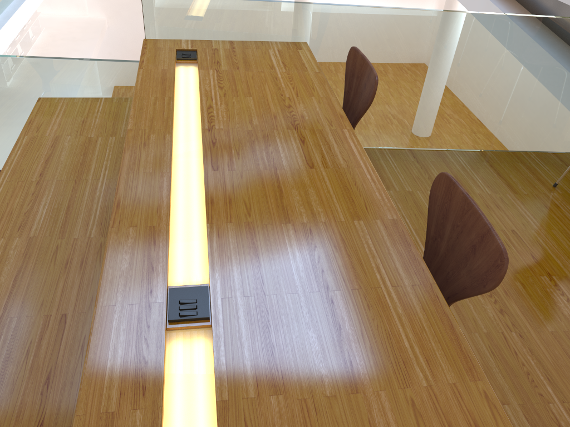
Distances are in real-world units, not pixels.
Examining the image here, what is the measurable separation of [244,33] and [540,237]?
1.69 metres

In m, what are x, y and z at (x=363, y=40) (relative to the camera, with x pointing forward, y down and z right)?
(2.42, -0.85, 0.39)

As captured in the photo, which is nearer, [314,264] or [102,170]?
[314,264]

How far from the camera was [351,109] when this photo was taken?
210 cm

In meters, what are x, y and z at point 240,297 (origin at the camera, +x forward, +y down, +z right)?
(1.07, 0.18, -0.10)

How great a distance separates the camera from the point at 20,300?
4.63 ft

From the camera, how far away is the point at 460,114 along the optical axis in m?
2.72

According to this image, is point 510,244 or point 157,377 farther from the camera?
point 510,244

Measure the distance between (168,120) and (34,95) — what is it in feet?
3.97

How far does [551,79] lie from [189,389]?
257 cm

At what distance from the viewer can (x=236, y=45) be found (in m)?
2.26

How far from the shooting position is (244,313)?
3.40ft

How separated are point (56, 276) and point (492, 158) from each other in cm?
237

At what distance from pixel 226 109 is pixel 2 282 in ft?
2.96

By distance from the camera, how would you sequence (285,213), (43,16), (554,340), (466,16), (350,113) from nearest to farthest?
(285,213), (554,340), (350,113), (466,16), (43,16)

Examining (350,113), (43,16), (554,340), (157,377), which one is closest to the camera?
(157,377)

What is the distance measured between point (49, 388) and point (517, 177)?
245 cm

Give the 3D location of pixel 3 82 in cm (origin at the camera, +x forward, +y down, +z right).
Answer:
(241, -64, -137)

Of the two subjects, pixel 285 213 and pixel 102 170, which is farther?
pixel 102 170

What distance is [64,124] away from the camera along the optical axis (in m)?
2.20

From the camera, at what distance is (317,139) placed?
1.64 metres

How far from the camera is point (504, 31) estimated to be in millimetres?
2453

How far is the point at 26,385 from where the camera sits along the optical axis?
121 centimetres
